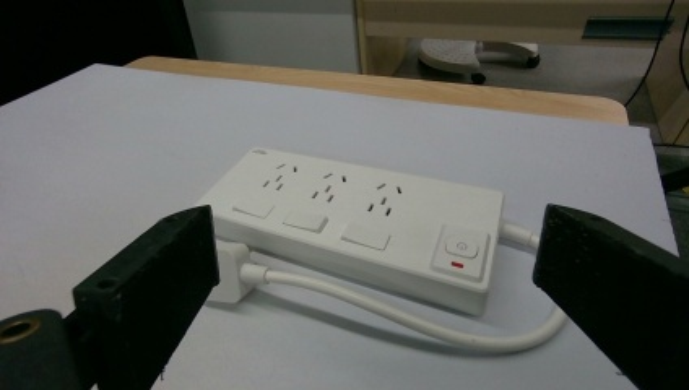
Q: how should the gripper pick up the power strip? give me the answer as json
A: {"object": "power strip", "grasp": "close the jaws on the sides of the body", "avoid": "pulling on the cord or pressing the switches", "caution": "unplug it from power first and keep the cord from snagging"}
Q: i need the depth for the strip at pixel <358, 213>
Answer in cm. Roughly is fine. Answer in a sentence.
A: The strip at pixel <358, 213> is at a depth of 24cm.
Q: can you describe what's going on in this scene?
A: a white power strip with a few sockets and switches is lying on a pale tabletop, with its white cord curving around in front. two dark gripper fingers reach in from the left and right sides. behind the table there's some wooden furniture and part of a chair base on the floor.
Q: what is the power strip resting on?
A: it's resting on the pale tabletop.
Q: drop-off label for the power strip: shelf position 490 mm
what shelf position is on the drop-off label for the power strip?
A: 490 mm
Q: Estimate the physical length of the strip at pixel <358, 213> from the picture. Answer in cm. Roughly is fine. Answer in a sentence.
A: Tip to tip, the strip at pixel <358, 213> measures about 21cm.
